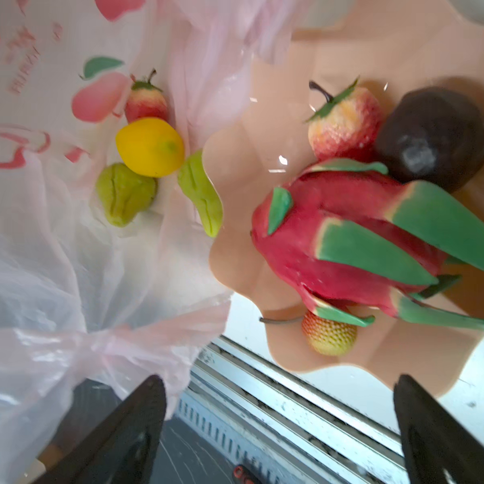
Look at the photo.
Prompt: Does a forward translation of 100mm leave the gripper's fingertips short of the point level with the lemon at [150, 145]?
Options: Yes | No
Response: Yes

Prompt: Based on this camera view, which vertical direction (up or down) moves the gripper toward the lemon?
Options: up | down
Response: up

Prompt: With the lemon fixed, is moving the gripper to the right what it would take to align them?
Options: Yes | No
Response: No

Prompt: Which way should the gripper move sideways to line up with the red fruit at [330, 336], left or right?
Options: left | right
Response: right

